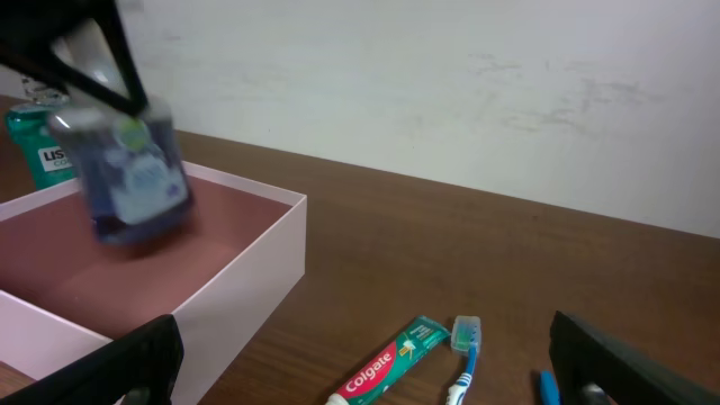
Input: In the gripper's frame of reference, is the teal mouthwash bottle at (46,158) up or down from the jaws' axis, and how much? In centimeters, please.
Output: 4.3 centimeters down
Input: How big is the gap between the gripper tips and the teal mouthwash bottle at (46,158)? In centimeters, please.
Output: 43.0 centimeters
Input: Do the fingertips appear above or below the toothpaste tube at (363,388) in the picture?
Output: above
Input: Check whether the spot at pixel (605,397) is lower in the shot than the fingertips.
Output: yes
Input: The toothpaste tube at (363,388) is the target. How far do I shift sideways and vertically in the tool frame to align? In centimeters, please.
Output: 0.4 centimeters right, then 15.6 centimeters down
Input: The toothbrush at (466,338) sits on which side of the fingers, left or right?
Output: right
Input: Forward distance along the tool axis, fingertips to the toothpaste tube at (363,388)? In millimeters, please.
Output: 107 millimeters
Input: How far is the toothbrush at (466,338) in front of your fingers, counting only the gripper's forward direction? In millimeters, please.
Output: 161 millimeters
